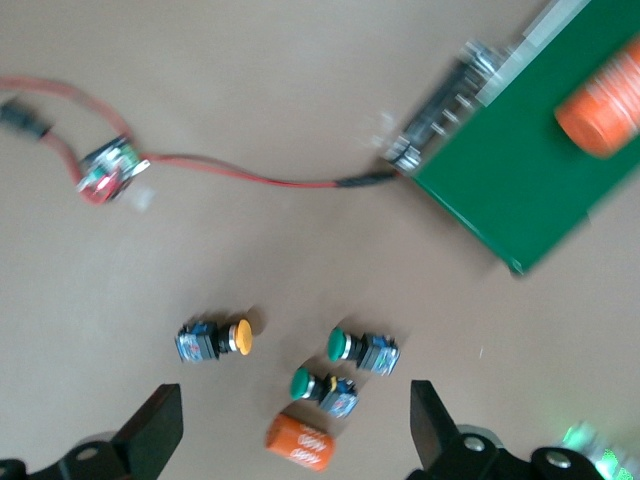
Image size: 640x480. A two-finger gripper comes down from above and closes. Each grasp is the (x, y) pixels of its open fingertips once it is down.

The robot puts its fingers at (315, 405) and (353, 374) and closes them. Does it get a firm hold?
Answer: Yes

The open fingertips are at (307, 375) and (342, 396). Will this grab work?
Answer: No

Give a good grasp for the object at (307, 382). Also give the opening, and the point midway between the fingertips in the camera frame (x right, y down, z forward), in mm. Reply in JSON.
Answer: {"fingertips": [[314, 402], [336, 369]], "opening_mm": 57, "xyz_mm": [2, 176, 480]}

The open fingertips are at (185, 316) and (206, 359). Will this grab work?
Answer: Yes

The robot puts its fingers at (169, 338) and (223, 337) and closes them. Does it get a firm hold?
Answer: No

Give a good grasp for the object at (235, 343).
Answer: [[209, 315], [223, 354]]

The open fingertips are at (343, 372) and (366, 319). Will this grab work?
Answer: Yes

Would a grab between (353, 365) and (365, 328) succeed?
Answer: Yes

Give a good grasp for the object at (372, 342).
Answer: [[352, 366], [371, 327]]

